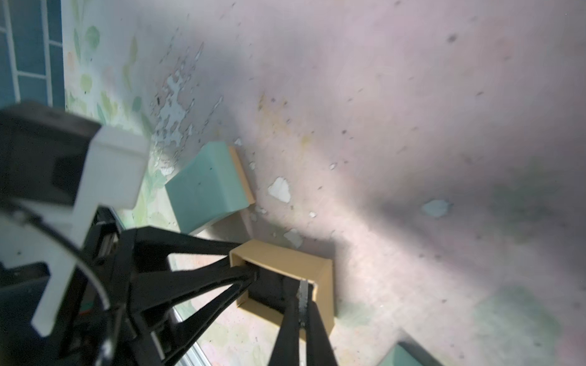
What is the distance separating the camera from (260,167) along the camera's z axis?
0.555ft

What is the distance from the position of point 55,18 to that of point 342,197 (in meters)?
0.564

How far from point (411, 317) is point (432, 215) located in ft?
0.195

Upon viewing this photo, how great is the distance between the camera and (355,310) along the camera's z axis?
0.458ft

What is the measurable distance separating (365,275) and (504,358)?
0.072m

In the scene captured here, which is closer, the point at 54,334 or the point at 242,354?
the point at 54,334

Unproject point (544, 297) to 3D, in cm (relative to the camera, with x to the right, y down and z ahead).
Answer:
(11.1, 4.7, 8.9)

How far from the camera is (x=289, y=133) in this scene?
0.494 ft

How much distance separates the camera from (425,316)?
4.59 inches

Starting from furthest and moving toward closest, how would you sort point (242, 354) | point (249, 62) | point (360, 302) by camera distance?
point (242, 354) → point (249, 62) → point (360, 302)

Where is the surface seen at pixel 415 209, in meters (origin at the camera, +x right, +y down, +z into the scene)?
(0.066, 0.013, 0.113)

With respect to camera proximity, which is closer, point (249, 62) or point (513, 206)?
point (513, 206)

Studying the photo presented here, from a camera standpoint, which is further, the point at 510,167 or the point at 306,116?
the point at 306,116

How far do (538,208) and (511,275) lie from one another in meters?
0.031

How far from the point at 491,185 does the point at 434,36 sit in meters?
0.070

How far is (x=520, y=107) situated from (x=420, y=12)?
59mm

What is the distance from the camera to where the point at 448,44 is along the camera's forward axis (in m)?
0.098

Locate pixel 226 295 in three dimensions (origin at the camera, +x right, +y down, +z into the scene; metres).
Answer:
(-0.050, 0.080, 0.158)

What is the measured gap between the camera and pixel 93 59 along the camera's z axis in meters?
0.308

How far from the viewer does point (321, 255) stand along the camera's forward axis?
14.9 centimetres

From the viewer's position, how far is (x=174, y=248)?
0.155m

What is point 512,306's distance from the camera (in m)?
0.096

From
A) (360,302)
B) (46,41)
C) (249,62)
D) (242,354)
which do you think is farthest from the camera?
(46,41)
